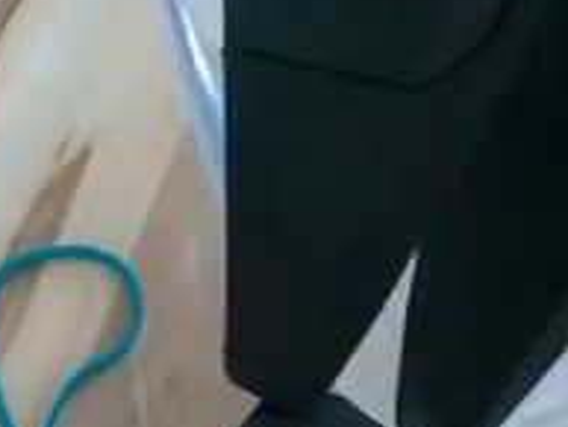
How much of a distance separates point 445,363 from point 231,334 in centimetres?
3.8

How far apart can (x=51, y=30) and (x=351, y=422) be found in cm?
17.6

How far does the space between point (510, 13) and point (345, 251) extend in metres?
0.03

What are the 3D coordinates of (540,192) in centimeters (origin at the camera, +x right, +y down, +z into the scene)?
(3.4, -0.2, 13.0)

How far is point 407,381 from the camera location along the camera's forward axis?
13.2cm

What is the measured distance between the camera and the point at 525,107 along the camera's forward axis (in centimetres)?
13.7

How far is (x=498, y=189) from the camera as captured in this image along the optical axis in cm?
13.4

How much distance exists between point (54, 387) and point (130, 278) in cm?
3.2

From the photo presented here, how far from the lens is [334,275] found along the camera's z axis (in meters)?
0.10

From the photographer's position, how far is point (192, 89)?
0.25m

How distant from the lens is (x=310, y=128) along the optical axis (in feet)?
0.32

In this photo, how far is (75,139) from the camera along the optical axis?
0.23 metres

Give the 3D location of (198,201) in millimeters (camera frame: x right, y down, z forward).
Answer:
(-21, -3, 230)

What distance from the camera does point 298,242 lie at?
9.8cm

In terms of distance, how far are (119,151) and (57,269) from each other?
0.123ft

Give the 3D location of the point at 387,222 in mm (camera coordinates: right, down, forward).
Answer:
(10, 1, 93)

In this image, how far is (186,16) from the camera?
263mm
